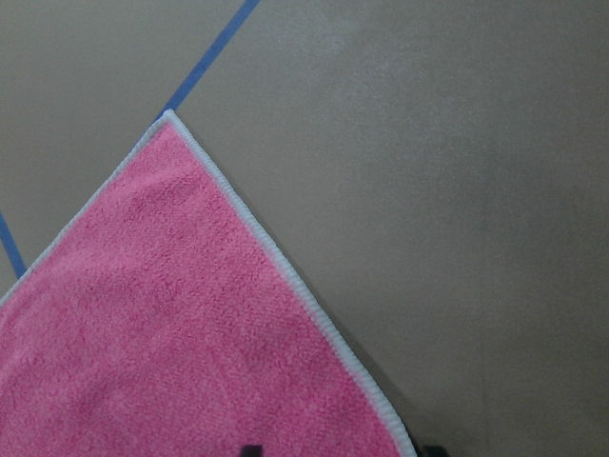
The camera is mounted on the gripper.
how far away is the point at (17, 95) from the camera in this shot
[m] 0.365 m.
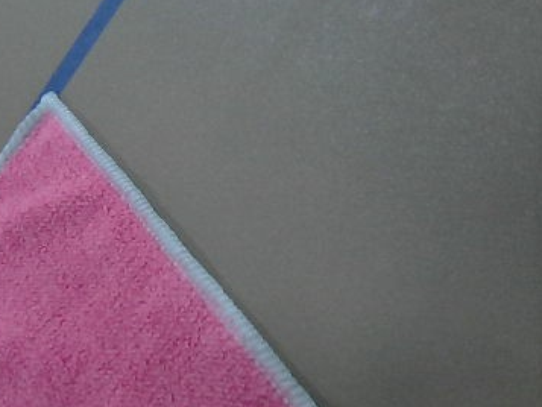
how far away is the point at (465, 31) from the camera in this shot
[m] 0.206 m.
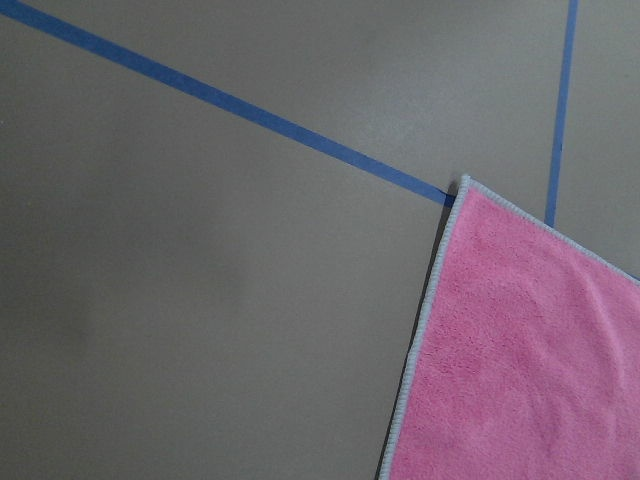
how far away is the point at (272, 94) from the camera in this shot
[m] 0.276 m.
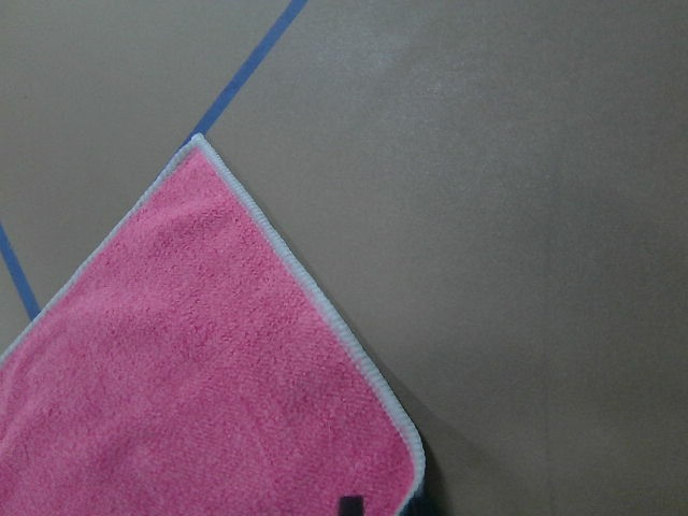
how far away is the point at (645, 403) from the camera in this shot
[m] 0.151 m.
